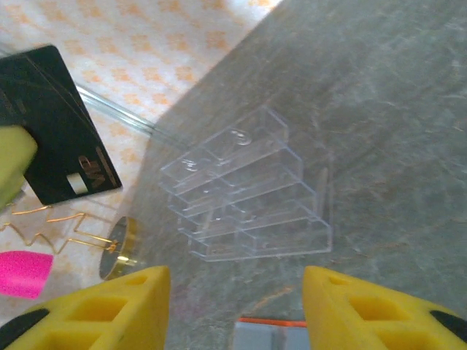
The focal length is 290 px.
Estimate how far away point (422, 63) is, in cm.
25.3
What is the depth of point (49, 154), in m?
0.16
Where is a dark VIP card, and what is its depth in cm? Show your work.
Position in the image: (71, 167)
Endpoints: (14, 55), (81, 196)
Span in the image = √((81 - 14)² + (196 - 55)²) = 156 px
Physical span ≈ 8.2 cm
Depth = focal length · physical span / span in the image = 290 · 8.2 / 156 = 15.2 cm
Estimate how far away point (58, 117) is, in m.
0.15
